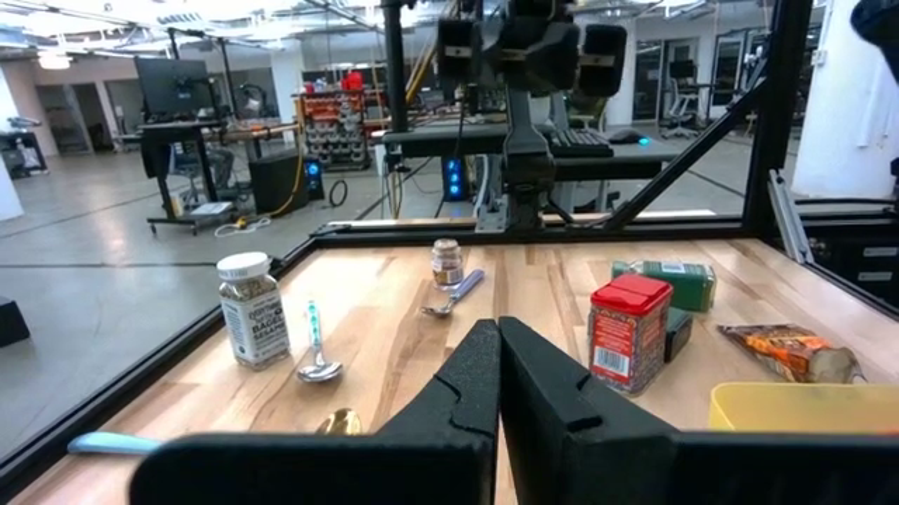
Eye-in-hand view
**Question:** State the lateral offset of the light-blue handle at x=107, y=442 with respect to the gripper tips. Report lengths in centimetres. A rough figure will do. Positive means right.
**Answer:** -28

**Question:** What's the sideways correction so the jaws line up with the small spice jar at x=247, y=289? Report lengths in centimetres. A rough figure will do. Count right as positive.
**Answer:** -20

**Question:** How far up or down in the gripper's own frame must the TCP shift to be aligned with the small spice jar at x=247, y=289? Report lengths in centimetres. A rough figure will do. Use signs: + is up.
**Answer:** -12

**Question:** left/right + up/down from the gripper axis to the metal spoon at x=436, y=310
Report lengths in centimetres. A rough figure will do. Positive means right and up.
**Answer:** -3, -18

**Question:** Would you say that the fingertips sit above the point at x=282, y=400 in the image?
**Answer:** yes

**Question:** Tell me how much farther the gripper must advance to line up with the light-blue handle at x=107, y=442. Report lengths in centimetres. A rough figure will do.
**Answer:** 18

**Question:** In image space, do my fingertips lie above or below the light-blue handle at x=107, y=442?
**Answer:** above

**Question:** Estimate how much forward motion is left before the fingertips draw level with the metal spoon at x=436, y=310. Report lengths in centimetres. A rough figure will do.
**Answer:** 37

